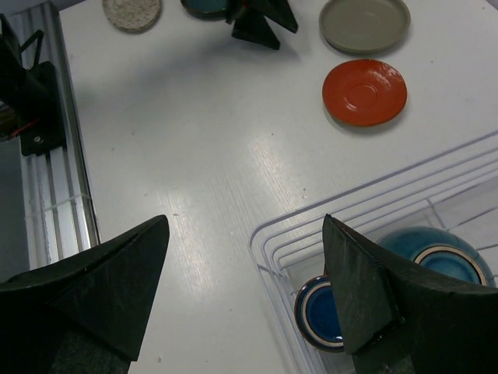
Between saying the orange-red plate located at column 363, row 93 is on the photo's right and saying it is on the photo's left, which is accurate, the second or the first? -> the first
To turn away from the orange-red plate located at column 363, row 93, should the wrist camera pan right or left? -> left
